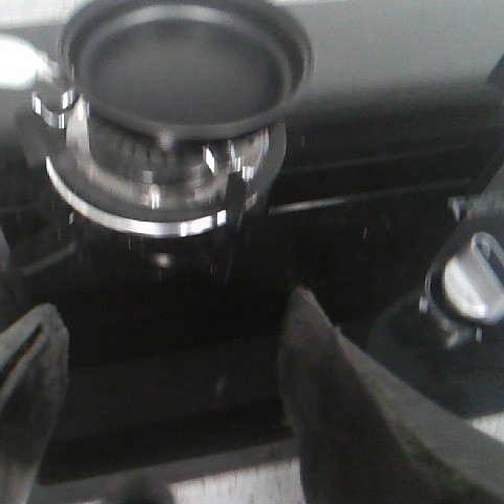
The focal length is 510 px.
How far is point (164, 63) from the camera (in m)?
0.353
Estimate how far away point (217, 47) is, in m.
0.366
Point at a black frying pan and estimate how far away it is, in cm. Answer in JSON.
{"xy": [175, 68], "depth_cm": 35.0}
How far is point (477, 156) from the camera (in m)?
0.396
